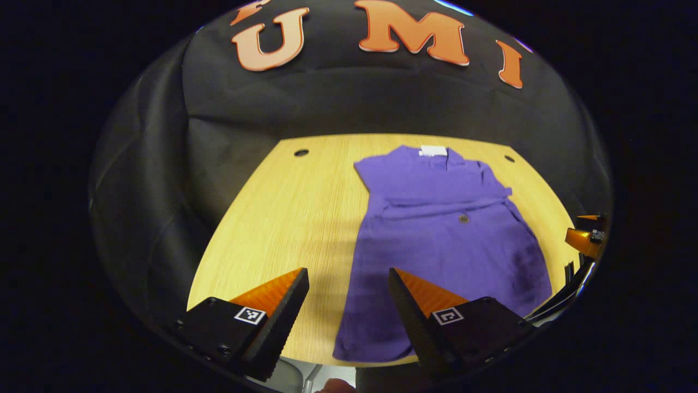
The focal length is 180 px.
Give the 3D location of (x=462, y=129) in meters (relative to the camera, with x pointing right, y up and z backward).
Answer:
(0.476, 0.328, -0.562)

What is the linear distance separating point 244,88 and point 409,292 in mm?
862

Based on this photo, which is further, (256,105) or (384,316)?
(256,105)

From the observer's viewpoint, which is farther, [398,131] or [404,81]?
[398,131]

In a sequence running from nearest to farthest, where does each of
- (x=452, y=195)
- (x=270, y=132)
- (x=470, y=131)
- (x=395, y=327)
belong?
(x=395, y=327) → (x=452, y=195) → (x=470, y=131) → (x=270, y=132)

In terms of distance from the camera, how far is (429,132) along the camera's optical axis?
612mm

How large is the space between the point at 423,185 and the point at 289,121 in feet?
1.973

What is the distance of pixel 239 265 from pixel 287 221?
14.8 cm

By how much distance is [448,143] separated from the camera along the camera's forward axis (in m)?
0.602

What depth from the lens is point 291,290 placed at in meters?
0.103

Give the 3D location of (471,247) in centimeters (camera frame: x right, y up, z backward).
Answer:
(22.7, -10.2, -25.3)

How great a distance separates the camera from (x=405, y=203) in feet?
1.166

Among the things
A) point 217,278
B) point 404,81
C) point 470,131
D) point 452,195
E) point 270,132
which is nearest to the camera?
point 217,278

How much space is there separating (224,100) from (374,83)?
2.184 feet

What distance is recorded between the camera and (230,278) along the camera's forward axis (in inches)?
9.57

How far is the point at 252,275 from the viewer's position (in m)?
0.251

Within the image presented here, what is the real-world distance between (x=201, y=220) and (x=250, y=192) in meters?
0.479

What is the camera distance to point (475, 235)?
0.269 m

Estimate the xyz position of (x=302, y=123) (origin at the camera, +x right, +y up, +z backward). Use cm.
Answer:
(-19.4, 35.7, -65.0)

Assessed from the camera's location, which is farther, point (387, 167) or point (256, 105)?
point (256, 105)

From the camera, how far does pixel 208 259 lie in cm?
27.3

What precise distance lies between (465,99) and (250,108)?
0.880 metres

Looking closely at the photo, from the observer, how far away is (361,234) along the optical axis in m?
0.307
